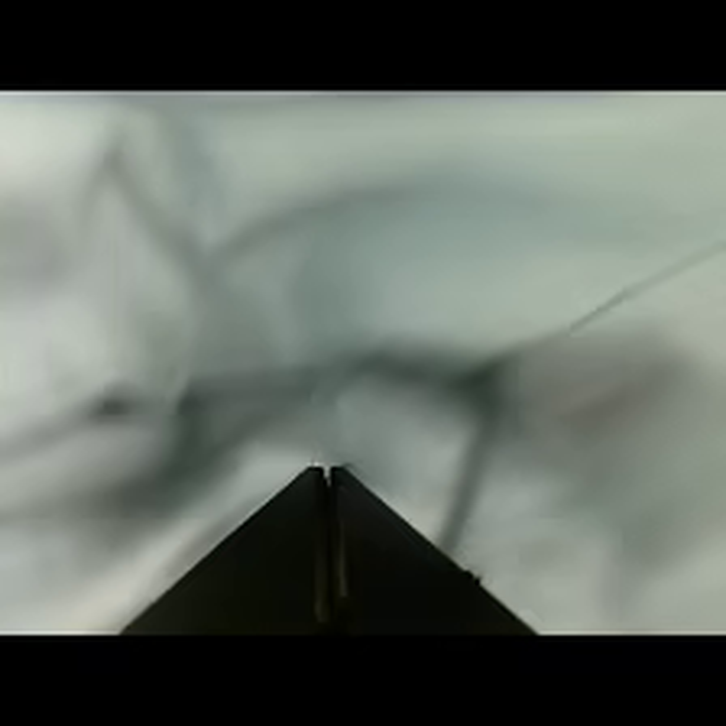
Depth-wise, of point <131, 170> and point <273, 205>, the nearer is point <131, 170>.
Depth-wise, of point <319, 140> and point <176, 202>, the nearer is point <176, 202>.
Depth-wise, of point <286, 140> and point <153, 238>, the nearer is point <153, 238>.
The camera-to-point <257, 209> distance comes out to 216mm.
